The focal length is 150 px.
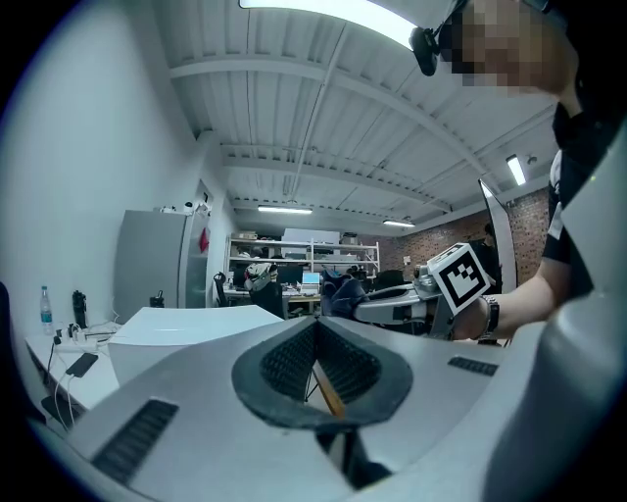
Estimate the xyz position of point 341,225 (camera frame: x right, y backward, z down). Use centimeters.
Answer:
(80.0, -431.3, -59.1)

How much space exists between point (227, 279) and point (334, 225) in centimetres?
312.0

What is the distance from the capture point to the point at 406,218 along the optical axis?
3.869 m

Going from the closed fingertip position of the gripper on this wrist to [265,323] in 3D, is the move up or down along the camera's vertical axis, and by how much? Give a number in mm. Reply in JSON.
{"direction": "down", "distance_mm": 174}

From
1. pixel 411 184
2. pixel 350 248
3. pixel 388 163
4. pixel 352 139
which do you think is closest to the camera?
pixel 352 139

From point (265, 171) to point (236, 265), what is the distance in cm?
246.8

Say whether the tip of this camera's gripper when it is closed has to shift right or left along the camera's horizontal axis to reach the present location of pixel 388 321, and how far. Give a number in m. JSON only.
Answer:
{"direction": "right", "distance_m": 0.090}

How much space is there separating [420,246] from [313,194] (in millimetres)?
3796

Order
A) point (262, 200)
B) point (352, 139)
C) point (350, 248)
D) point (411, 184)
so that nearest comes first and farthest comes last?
point (352, 139), point (411, 184), point (262, 200), point (350, 248)

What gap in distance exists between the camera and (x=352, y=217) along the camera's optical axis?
4156mm

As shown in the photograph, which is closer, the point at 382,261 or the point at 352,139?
the point at 352,139

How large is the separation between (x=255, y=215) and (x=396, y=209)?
12.908ft

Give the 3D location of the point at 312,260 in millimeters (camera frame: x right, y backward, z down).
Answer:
(-56, -3534, 346)

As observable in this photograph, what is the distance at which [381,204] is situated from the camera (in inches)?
143.07

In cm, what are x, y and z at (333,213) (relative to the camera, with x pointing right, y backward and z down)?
(53.5, -404.6, -91.1)

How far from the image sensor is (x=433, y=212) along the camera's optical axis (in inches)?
145.83

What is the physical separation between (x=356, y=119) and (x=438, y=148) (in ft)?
4.482

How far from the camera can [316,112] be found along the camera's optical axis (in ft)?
4.123

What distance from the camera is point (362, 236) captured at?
4.704 meters

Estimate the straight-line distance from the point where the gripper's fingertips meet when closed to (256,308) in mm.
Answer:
548

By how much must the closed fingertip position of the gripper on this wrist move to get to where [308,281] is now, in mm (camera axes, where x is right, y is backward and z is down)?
(-132, -2765, 660)

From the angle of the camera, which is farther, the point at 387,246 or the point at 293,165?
the point at 387,246

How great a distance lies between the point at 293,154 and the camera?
2085 millimetres

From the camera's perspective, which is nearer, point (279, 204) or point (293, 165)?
point (293, 165)

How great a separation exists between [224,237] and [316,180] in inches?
91.50

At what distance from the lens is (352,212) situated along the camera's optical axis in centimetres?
414.2

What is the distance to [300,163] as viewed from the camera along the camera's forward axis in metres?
1.912
